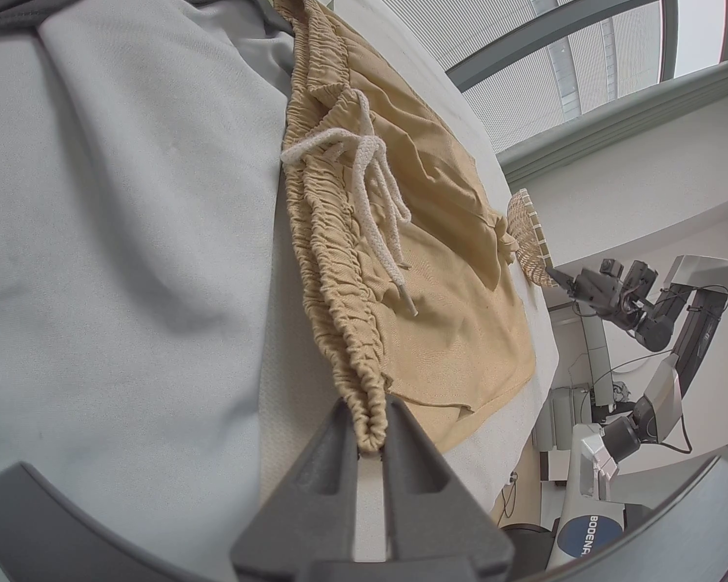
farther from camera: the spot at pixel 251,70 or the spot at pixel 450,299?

The spot at pixel 450,299

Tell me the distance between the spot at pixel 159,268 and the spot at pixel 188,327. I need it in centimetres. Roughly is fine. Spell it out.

Two centimetres

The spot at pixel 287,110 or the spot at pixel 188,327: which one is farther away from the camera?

The spot at pixel 287,110

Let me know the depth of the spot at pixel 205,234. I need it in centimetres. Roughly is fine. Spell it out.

Eight centimetres

